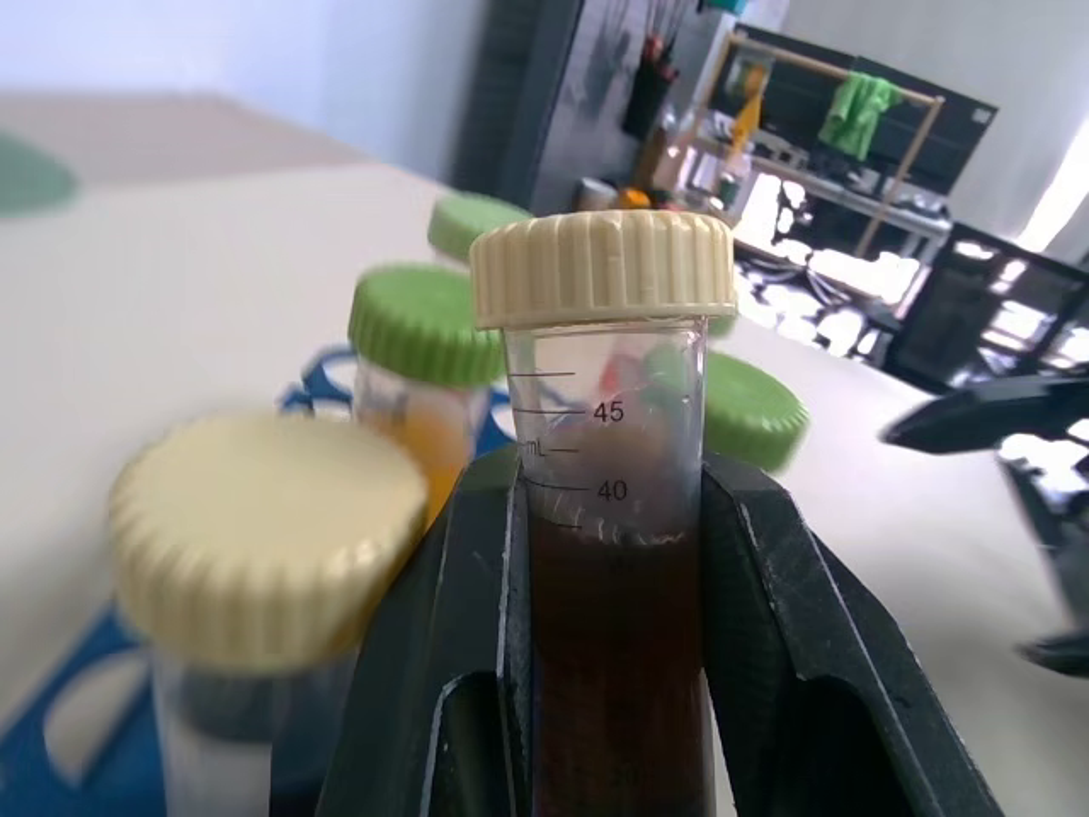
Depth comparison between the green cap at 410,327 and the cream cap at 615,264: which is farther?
The green cap
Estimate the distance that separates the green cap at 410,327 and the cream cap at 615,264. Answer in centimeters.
Around 6.2 centimeters
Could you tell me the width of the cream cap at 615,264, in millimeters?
Around 12 millimeters
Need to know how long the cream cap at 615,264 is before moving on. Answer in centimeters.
Around 3.1 centimeters
